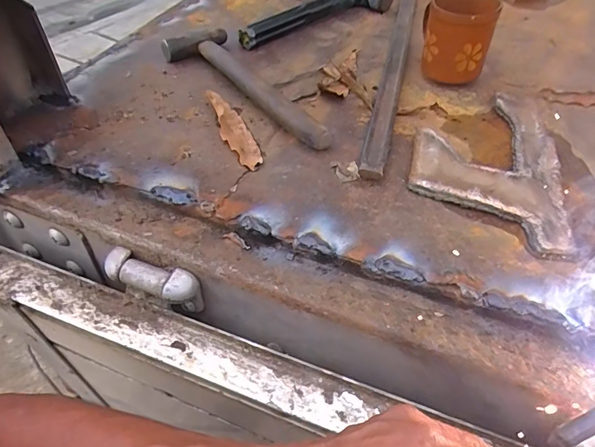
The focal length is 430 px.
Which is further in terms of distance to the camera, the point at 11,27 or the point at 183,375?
the point at 11,27

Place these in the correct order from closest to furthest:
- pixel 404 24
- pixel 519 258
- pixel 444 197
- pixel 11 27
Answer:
pixel 519 258 < pixel 444 197 < pixel 11 27 < pixel 404 24

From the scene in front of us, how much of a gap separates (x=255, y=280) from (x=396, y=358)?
0.121 meters

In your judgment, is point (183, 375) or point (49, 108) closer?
point (183, 375)

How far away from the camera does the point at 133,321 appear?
370 mm

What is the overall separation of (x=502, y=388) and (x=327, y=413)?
0.404ft

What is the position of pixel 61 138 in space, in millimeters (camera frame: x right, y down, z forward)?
(-245, -89, 451)

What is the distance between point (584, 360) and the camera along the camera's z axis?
0.295m

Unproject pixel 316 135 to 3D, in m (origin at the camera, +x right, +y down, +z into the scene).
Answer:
(0.018, -0.086, 0.420)

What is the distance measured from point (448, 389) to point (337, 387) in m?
0.083

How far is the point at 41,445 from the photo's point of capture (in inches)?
11.09

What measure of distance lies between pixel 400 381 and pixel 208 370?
15.1 cm

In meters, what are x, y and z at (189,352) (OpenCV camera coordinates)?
(-0.087, 0.105, 0.352)

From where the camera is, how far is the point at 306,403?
323mm

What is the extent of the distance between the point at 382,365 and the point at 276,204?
156mm

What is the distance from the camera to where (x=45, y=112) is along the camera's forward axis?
1.592ft

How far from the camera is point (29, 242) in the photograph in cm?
44.4

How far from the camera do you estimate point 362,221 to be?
36.3 centimetres

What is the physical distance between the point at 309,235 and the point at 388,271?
6.8cm

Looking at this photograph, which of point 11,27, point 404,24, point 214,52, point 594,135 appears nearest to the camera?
point 11,27

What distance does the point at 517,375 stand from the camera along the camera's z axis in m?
0.288

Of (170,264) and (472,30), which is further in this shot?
(472,30)

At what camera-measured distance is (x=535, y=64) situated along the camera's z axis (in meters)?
0.588
